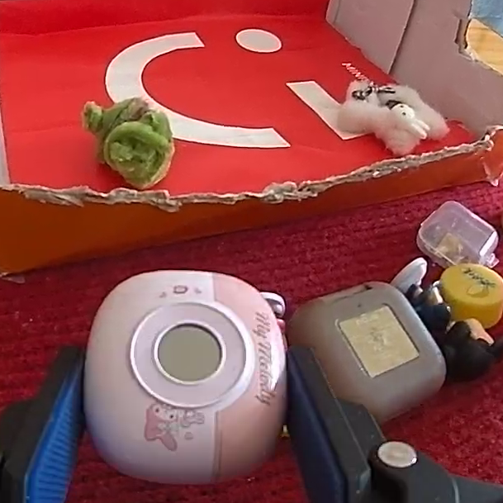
Taking x to grow rightward, would the offset dx = x_object - x_centre for the fuzzy green scrunchie be positive or negative? negative
Once the photo is flipped left to right, which side of the frame holds the fuzzy green scrunchie, right or left? right
